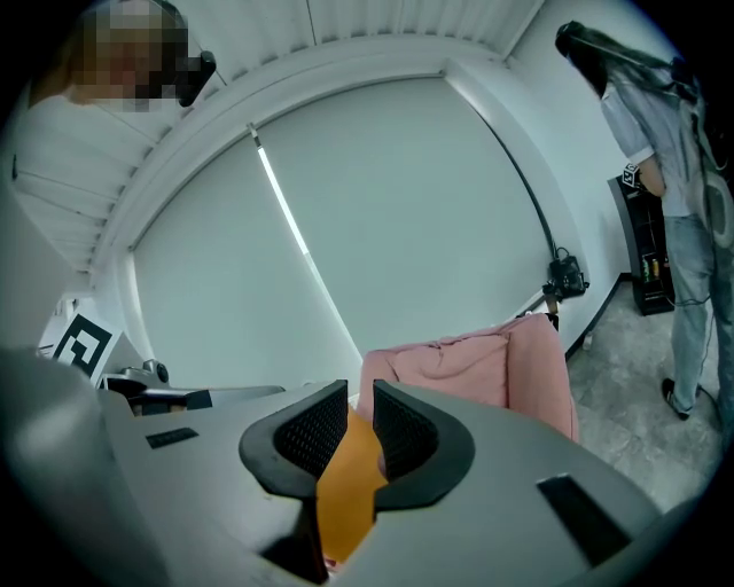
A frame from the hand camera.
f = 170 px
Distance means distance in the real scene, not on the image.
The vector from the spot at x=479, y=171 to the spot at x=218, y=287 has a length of 184.4 cm.
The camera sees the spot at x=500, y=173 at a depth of 90.9 cm.
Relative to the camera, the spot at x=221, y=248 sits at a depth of 86.9 cm.
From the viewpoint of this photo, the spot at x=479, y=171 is 90.2 cm away.
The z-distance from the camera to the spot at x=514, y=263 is 94.5 cm.
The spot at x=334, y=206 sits 88.5 cm from the camera.
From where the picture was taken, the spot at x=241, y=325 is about 89.9 cm away.
